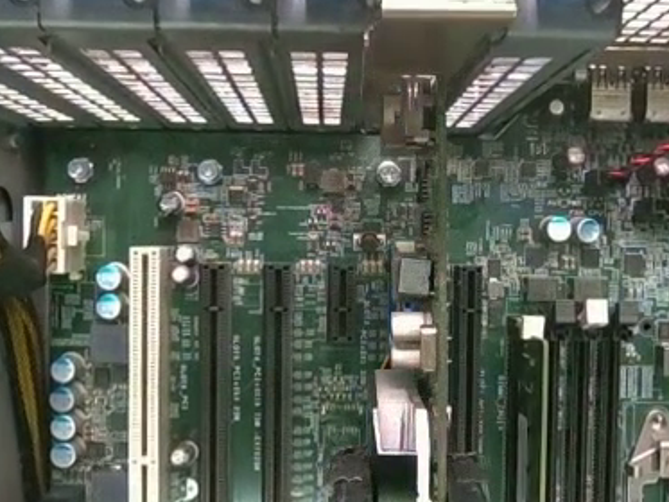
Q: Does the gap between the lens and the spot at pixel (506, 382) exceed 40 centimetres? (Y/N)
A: N
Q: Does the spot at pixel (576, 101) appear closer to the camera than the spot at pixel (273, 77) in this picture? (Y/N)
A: N
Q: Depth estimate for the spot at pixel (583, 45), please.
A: 13.0 centimetres
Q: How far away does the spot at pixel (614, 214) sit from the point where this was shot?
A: 23.3 centimetres
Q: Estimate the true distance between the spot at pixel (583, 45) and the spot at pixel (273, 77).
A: 6.7 centimetres
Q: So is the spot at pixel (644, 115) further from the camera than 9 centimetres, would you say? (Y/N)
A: Y
